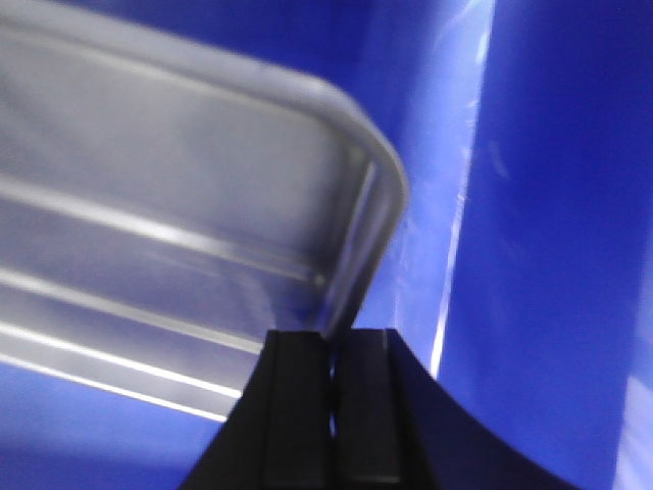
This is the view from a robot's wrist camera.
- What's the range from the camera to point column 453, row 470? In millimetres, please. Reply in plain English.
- Point column 453, row 470 lies at roughly 65 mm from the camera.
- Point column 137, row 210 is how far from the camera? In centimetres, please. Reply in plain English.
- The camera is separated from point column 137, row 210 by 14.0 cm.
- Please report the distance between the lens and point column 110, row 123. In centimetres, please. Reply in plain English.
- In camera coordinates, point column 110, row 123 has a depth of 11.5 cm.
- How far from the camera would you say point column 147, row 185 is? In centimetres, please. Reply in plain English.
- Point column 147, row 185 is at a depth of 13.0 cm.
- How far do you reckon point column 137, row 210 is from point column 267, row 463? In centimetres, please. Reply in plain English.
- The estimated distance from point column 267, row 463 to point column 137, row 210 is 8.9 cm.
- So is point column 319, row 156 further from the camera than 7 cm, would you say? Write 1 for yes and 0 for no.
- 1
